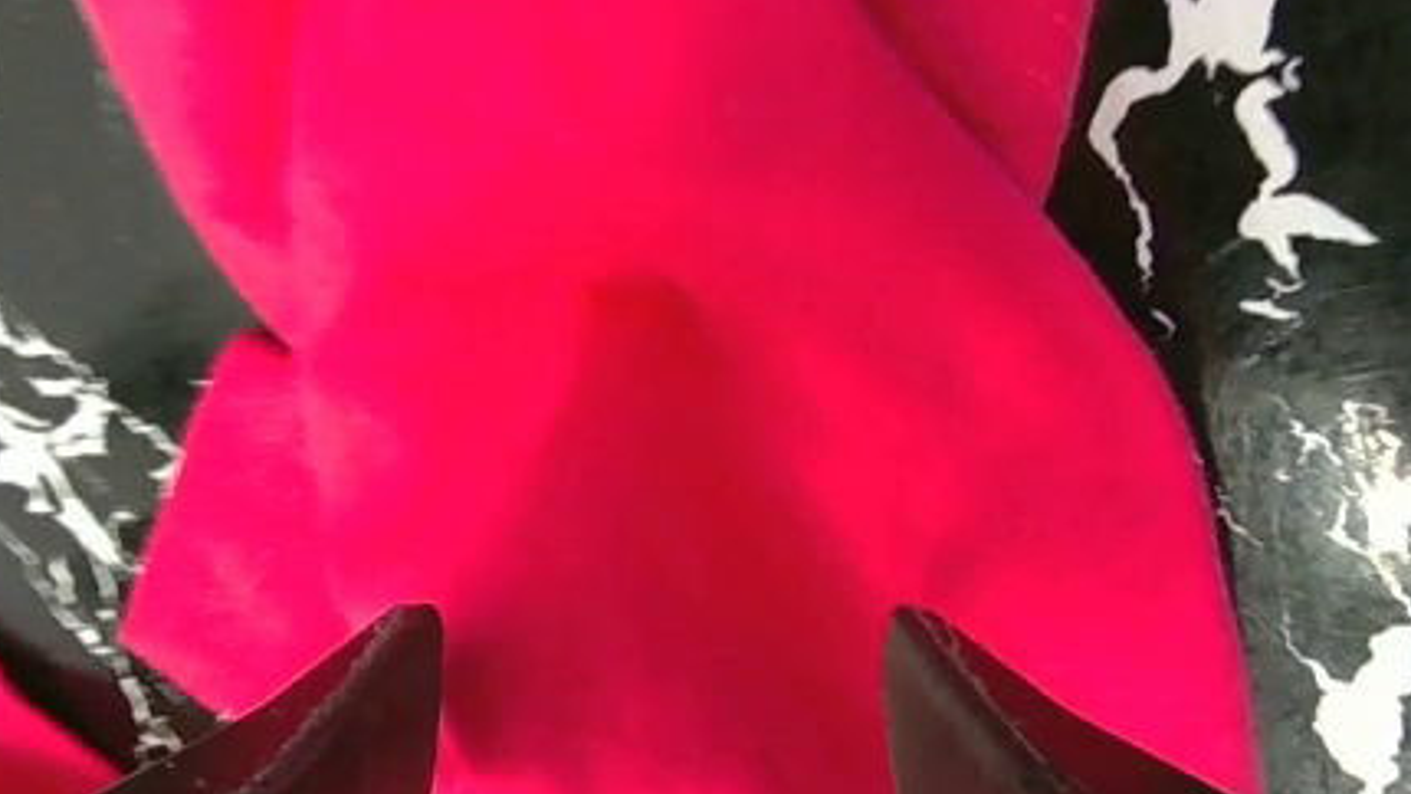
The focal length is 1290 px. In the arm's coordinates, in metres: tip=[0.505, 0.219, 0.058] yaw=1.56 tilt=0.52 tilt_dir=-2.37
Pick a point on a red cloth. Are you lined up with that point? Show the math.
Red cloth: at (589, 41)
Going straight down, the gripper lands at: (691, 590)
Gap right in the picture ≈ -0.017 m
Gap up in the picture ≈ 0.062 m
Picture right, in the arm's axes = (cos(yaw), sin(yaw)) = (cos(1.56), sin(1.56)) = (0.011, 1.000)
Picture up, in the arm's axes = (-sin(yaw), cos(yaw)) = (-1.000, 0.011)
Move = gap right × picture right + gap up × picture up = -0.017 × (0.011, 1.000) + 0.062 × (-1.000, 0.011) = (-0.062, -0.016) m
New position = tip + move = (0.505, 0.219) + (-0.062, -0.016) = (0.443, 0.203) m
Length of the move = √((-0.062)² + (-0.016)²) = 0.064 m
Lined up (within 0.02 m)? 0.064 ≥ 0.02, so no
